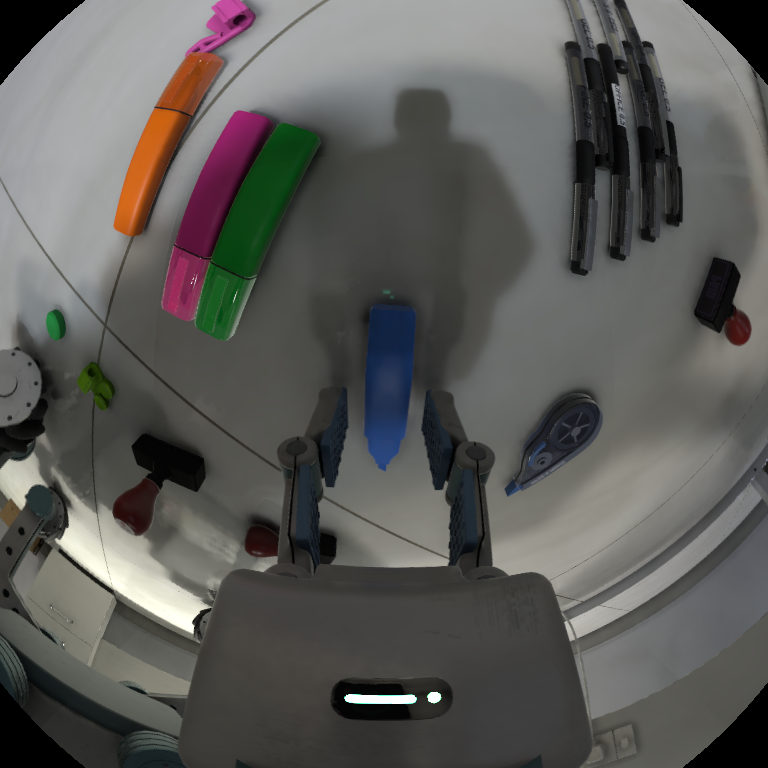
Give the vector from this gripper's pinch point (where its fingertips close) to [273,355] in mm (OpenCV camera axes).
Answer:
(-63, -35, 21)

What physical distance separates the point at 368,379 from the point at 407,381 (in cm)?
2.0

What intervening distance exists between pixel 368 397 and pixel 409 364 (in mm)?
28

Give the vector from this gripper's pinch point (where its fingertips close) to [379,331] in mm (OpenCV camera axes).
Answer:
(-3, -44, 0)

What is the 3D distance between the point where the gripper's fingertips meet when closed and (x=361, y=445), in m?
0.057

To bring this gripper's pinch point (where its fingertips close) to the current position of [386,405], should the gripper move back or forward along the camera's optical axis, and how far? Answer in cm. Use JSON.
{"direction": "forward", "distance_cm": 1.8}

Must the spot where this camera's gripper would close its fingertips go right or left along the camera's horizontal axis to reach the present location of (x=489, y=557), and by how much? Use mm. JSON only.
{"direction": "right", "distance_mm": 30}

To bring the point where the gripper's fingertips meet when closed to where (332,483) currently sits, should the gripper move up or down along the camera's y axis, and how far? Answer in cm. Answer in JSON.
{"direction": "down", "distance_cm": 2.1}

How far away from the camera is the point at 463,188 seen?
11.3 centimetres

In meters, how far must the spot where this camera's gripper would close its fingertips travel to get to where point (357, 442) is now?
0.056

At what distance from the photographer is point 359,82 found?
8.6cm

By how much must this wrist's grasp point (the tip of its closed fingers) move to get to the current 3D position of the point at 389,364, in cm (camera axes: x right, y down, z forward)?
(0.2, -2.9, 0.7)

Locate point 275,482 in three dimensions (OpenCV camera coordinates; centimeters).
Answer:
(-8.4, 7.6, 20.7)

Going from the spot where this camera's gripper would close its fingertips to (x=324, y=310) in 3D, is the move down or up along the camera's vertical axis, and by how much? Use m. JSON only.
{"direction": "up", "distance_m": 0.057}

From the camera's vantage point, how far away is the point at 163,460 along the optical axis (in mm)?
176

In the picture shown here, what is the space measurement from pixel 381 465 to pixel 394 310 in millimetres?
100

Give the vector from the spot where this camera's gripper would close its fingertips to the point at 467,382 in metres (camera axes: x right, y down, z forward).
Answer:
(0.047, -0.020, 0.028)

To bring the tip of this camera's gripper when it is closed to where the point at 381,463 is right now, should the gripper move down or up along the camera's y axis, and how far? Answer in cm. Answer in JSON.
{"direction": "down", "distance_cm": 3.1}

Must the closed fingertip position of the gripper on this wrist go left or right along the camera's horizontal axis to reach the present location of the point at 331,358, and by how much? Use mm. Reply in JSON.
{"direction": "left", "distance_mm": 29}

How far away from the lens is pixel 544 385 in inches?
6.44
